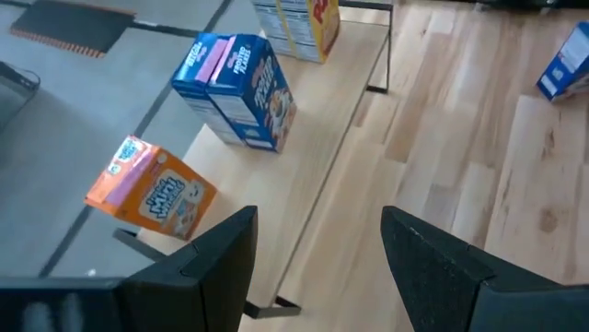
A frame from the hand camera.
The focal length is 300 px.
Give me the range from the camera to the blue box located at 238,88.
270 millimeters.

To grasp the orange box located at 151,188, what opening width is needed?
71 millimeters.

